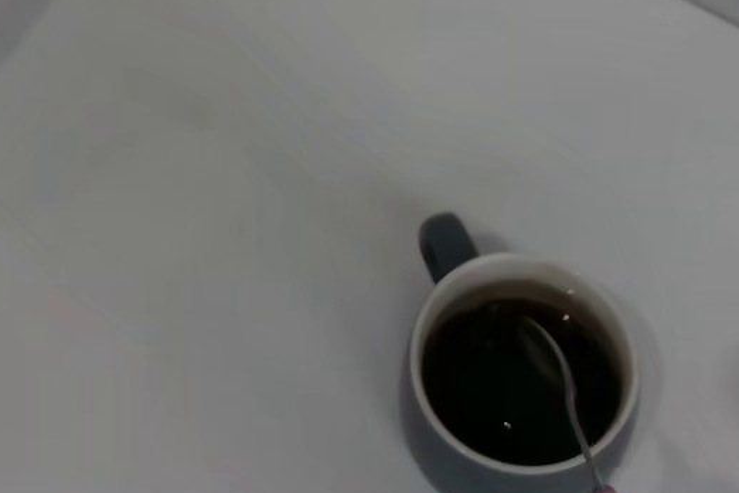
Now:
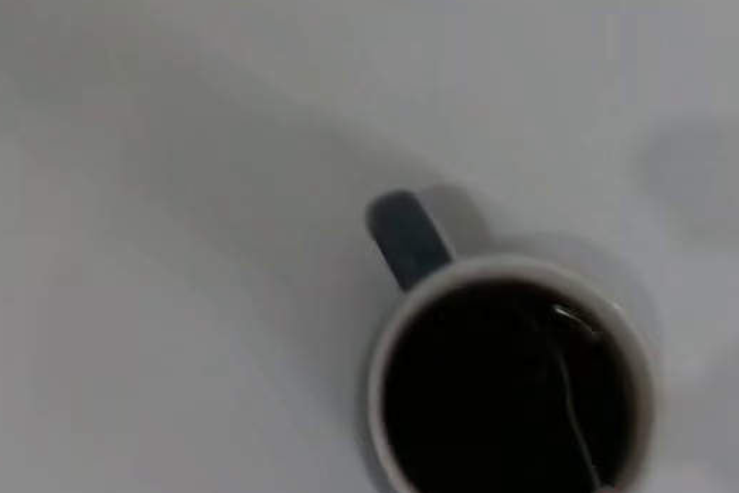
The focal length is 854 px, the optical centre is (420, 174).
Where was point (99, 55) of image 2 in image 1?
[224, 120]
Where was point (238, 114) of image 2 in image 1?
[325, 168]
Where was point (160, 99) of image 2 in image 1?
[267, 154]
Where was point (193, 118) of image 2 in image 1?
[290, 169]
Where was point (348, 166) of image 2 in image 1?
[408, 213]
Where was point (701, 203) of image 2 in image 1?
[696, 261]
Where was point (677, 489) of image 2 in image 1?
[663, 492]
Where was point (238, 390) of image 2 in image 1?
[304, 378]
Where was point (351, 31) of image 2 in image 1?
[419, 113]
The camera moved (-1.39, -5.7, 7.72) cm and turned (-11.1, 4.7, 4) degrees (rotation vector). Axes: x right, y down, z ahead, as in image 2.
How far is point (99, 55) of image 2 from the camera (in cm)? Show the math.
Same point in image 1: (224, 120)
Lens distortion: small
With the camera's turn undone = (224, 120) rotated by (11.1, -4.7, -4) degrees = (132, -36)
Shift in y = -36 − 55 = -91 px
Pixels from centre = -36 − 174 = -210 px
Depth = (focal length × move down − pixels from centre × move ahead) ÷ shift = (854 × (-5.7) − (-210) × 7.72) ÷ (-91) = (-4867.8 − (-1621.2)) ÷ (-91) = -3246.6 ÷ (-91) = 35.7 cm
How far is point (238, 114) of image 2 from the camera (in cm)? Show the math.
Same point in image 1: (325, 168)
Lens distortion: small
With the camera's turn undone = (325, 168) rotated by (11.1, -4.7, -4) degrees = (244, 9)
Shift in y = 9 − 114 = -105 px
Pixels from centre = 9 − 174 = -165 px
Depth = (focal length × move down − pixels from centre × move ahead) ÷ shift = (854 × (-5.7) − (-165) × 7.72) ÷ (-105) = (-4867.8 − (-1273.8)) ÷ (-105) = -3594 ÷ (-105) = 34.2 cm
